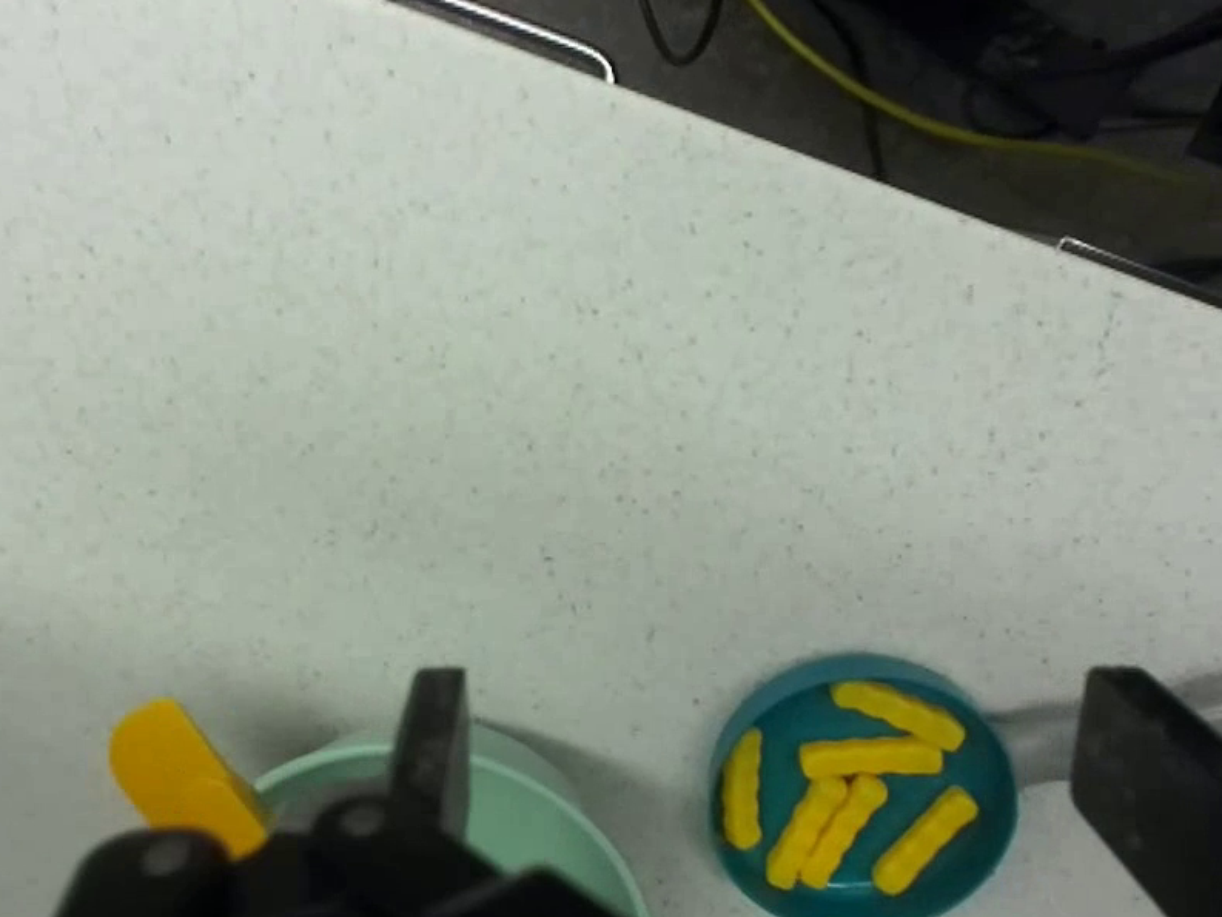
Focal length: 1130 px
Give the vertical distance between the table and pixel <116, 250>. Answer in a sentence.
Measured up from the table, pixel <116, 250> is at 0 mm.

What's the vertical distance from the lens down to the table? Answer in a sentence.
The lens's height over the table is 405 mm.

